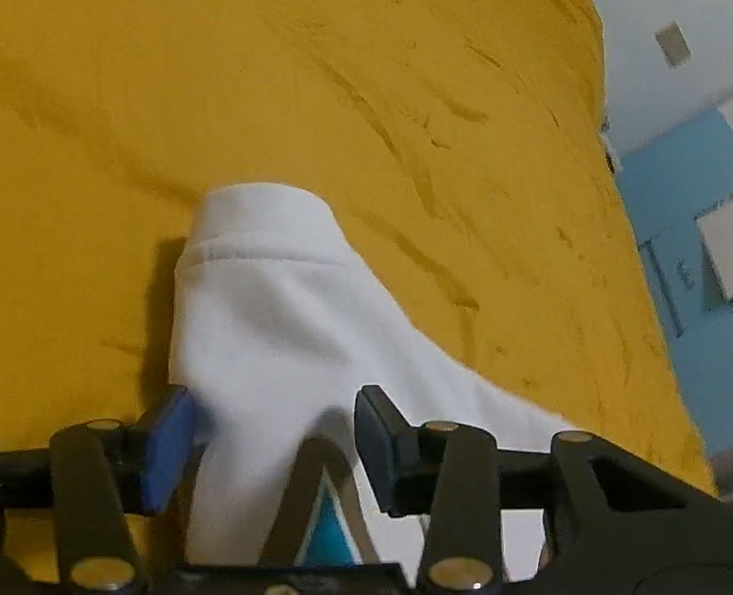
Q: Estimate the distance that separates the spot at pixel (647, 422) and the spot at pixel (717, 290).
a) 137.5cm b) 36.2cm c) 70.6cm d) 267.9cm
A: a
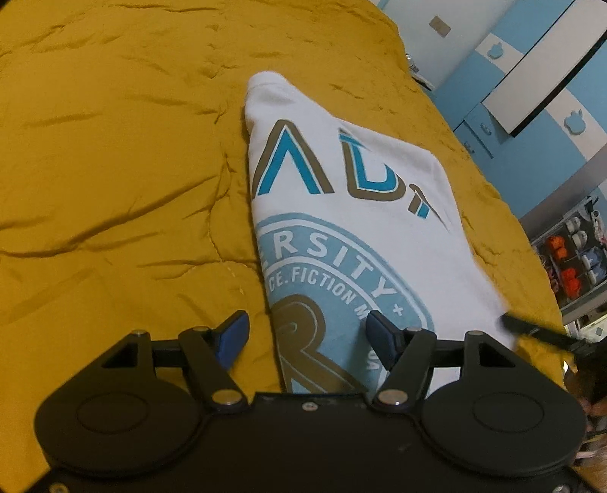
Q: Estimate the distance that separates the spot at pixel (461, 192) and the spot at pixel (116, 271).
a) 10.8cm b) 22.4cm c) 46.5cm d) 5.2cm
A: c
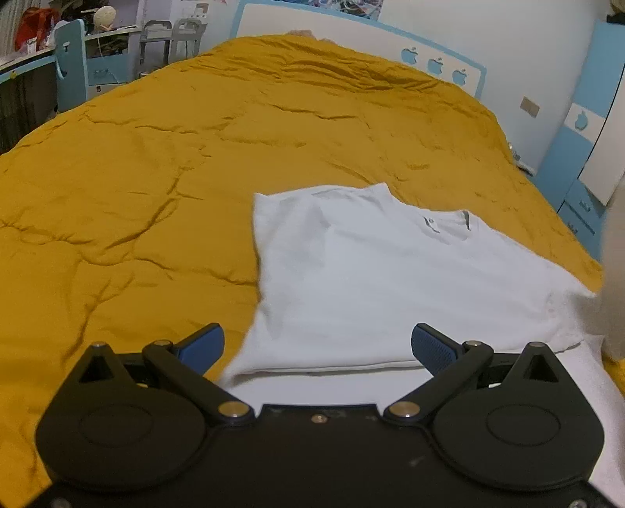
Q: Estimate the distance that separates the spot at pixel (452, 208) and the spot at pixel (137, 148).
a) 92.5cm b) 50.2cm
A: b
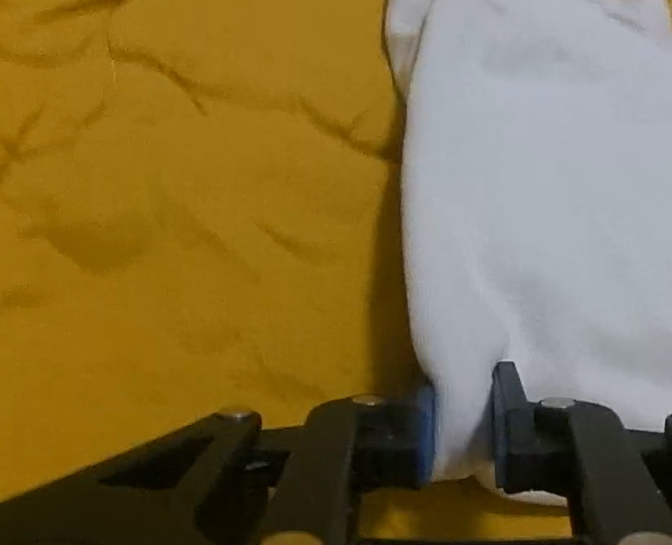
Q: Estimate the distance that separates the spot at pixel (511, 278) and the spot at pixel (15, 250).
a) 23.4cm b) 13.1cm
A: b
